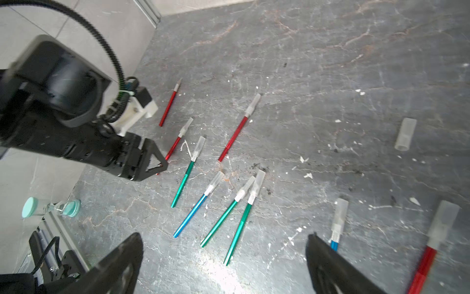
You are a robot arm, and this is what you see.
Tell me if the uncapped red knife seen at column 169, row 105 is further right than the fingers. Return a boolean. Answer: false
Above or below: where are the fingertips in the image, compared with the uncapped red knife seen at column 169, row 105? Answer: below
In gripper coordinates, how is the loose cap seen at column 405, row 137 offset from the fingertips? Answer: right 8.9 inches, up 0.2 inches and forward 5.1 inches
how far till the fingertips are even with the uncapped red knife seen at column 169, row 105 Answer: 14.1 inches
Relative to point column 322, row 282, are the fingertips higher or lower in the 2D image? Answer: higher
